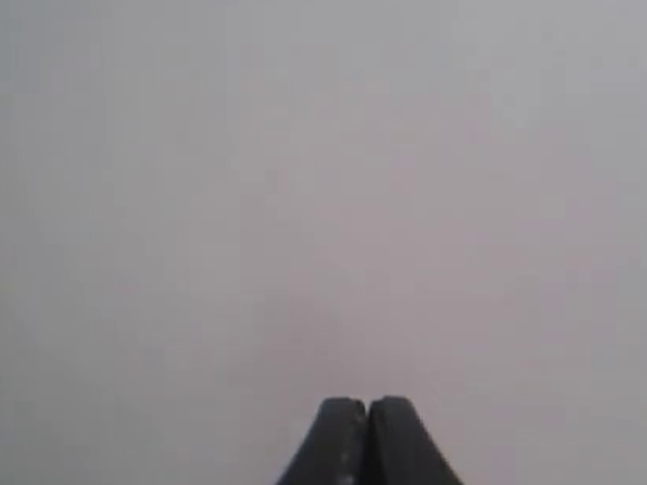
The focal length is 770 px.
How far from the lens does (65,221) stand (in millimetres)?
595

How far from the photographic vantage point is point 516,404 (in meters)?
0.583

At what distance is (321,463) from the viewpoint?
0.309 ft

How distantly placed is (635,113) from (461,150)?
12.6 cm

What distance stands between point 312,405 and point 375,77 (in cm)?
25.0

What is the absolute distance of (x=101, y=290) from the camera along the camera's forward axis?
0.591 metres

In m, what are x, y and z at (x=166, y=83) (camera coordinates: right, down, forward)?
(-0.115, -0.117, 0.575)

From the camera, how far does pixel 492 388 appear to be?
0.581 meters

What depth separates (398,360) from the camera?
1.900 feet

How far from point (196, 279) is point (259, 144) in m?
0.111

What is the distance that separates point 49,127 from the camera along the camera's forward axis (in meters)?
0.591

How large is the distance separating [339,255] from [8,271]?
252mm

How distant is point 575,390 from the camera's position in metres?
0.579

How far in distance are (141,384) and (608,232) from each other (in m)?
0.365

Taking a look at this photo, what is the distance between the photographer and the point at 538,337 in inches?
22.49

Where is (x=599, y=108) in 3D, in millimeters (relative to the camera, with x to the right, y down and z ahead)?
(197, -96, 544)

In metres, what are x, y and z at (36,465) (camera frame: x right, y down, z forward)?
(-0.218, 0.171, 0.608)

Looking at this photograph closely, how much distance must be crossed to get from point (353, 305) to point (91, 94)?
0.250 m
